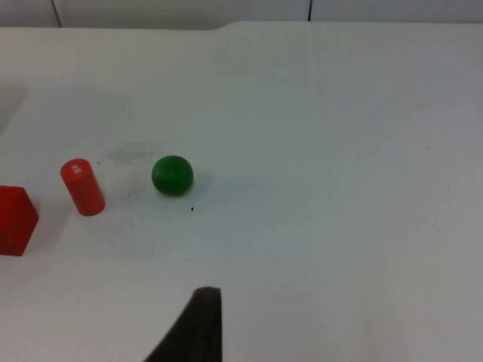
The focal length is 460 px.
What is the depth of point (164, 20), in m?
0.742
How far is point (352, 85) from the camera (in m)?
0.629
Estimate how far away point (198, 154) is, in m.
0.543
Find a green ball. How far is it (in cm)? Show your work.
Pixel: (171, 175)
Endpoints: (152, 175), (192, 175)
Apparent size = 192 - 152 = 40 px
Physical size ≈ 4.2 cm
Depth = focal length × physical size / apparent size = 460 × 4.2 / 40 = 48.3 cm
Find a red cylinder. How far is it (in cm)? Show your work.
Pixel: (78, 175)
Endpoints: (70, 193), (96, 181)
Apparent size = √((96 - 70)² + (193 - 181)²) = 29 px
Physical size ≈ 2.7 cm
Depth = focal length × physical size / apparent size = 460 × 2.7 / 29 = 42.8 cm
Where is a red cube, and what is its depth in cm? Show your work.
Pixel: (19, 218)
Endpoints: (19, 187), (19, 256)
Apparent size = 256 - 187 = 69 px
Physical size ≈ 6.7 cm
Depth = focal length × physical size / apparent size = 460 × 6.7 / 69 = 44.7 cm
